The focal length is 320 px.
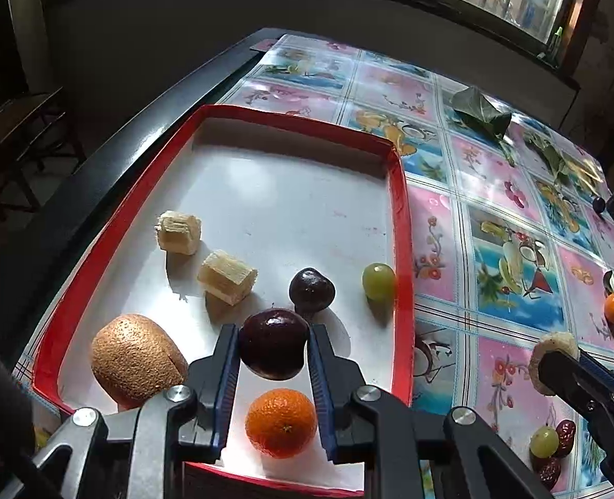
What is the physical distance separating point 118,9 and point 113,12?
0.101 ft

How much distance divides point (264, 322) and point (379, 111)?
383 millimetres

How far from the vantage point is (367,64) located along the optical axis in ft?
1.62

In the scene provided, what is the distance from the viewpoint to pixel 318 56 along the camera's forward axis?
0.49m

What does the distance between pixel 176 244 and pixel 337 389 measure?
15.8cm

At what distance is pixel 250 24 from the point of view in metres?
1.08

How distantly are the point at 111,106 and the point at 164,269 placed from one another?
1.78 m

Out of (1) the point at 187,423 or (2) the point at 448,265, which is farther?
(2) the point at 448,265

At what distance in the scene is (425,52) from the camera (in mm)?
1067

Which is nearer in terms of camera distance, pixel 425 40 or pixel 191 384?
pixel 191 384

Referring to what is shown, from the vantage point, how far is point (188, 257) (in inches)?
8.46

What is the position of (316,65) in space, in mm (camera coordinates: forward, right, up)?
(470, 22, 307)

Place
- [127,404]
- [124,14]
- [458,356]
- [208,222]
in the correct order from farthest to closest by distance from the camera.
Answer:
[124,14] > [208,222] > [458,356] > [127,404]

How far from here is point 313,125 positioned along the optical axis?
30.1 centimetres

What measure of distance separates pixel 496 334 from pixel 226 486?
0.22m

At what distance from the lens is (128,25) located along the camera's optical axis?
3.504 ft

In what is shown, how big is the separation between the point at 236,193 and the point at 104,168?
138 mm

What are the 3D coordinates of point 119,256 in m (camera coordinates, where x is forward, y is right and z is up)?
(0.200, -0.134, -0.005)

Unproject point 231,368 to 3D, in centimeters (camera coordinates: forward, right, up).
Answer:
(9.6, -2.4, -3.8)

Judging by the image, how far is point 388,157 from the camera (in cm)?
30.0

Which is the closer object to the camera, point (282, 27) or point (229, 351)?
point (229, 351)

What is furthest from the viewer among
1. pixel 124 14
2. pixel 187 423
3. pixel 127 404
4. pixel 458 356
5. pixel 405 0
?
pixel 124 14

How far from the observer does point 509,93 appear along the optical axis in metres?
1.09
